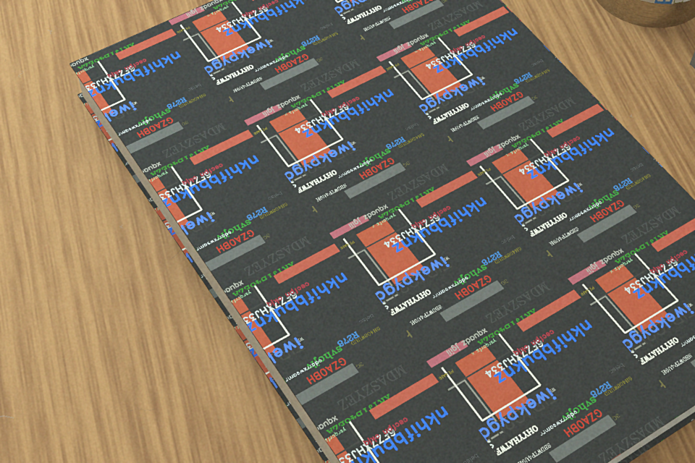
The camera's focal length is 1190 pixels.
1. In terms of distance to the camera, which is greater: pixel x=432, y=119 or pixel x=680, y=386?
Pixel x=432, y=119.
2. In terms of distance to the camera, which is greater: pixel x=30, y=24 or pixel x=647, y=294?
Pixel x=30, y=24.
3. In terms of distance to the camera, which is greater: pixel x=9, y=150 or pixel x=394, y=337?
Pixel x=9, y=150.
